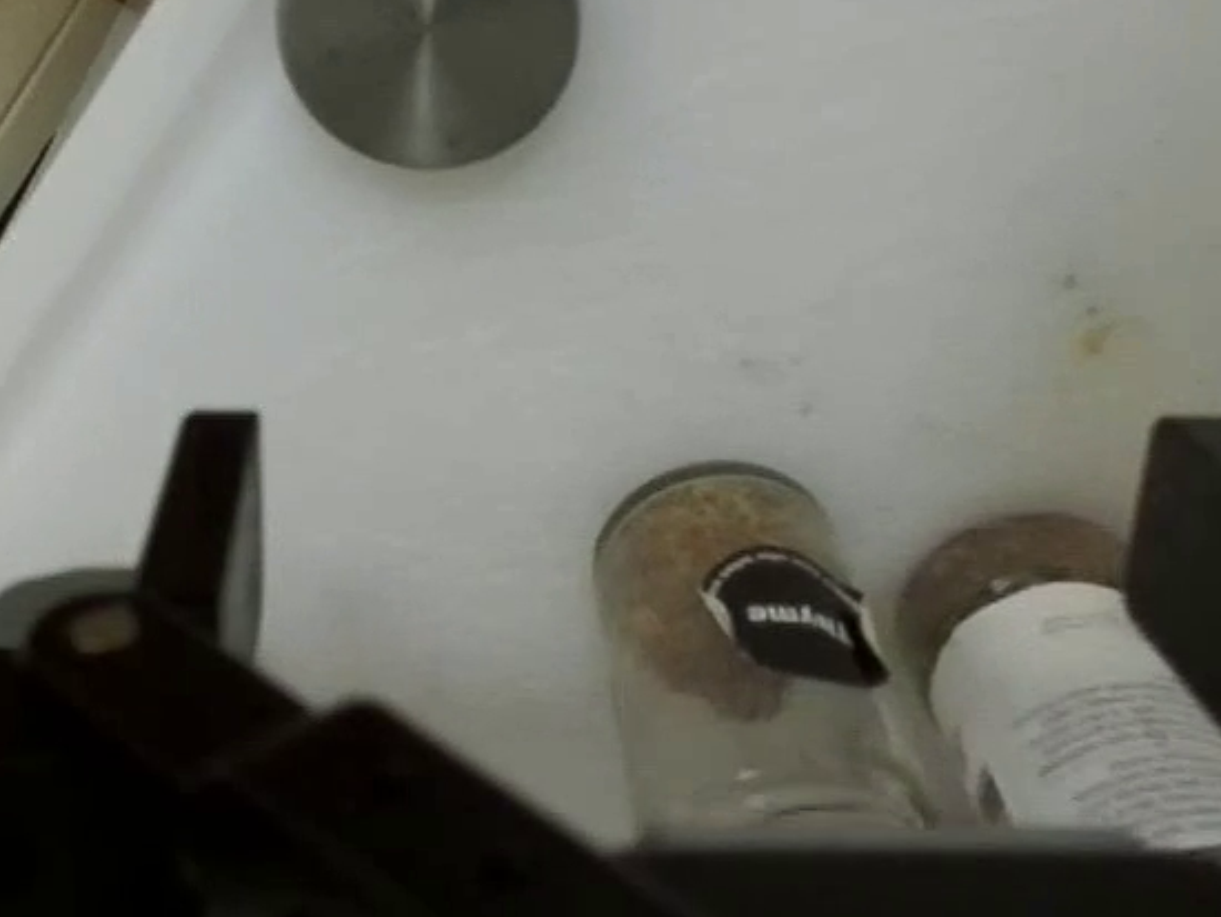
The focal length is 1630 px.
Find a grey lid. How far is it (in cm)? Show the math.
Location: (427, 14)
Edge pixels: (276, 14), (580, 14)
Span in the image = 580 - 276 = 304 px
Actual span ≈ 4.3 cm
Distance = focal length * actual span / span in the image = 1630 * 4.3 / 304 = 23.1 cm
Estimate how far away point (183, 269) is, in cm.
26.9
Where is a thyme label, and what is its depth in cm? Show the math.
Location: (802, 613)
Edge pixels: (712, 570), (889, 677)
Span in the image = sqrt((889 - 712)^2 + (677 - 570)^2) = 207 px
Actual span ≈ 2.9 cm
Distance = focal length * actual span / span in the image = 1630 * 2.9 / 207 = 22.8 cm
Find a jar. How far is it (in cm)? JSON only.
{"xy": [715, 720], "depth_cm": 21.2}
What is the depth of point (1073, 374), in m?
0.273
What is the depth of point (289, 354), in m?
0.275
